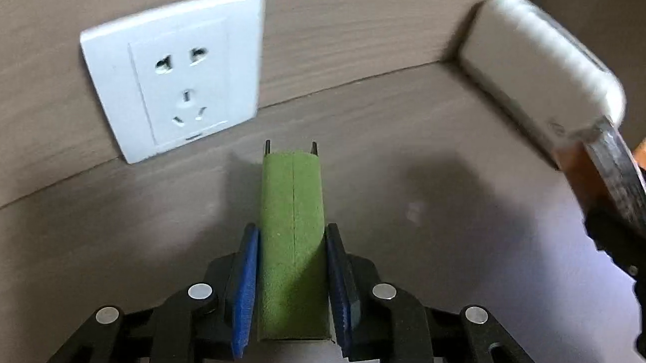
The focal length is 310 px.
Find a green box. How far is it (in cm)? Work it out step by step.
Pixel: (293, 242)
Endpoints: (260, 242), (323, 240)
Span in the image = √((323 - 260)² + (242 - 240)²) = 63 px
Physical span ≈ 2.2 cm
Depth = focal length × physical span / span in the image = 310 × 2.2 / 63 = 10.8 cm
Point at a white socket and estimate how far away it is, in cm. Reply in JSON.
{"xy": [178, 72], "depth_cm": 13.2}
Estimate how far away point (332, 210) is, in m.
0.157
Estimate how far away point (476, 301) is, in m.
0.129
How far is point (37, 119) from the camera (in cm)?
11.1
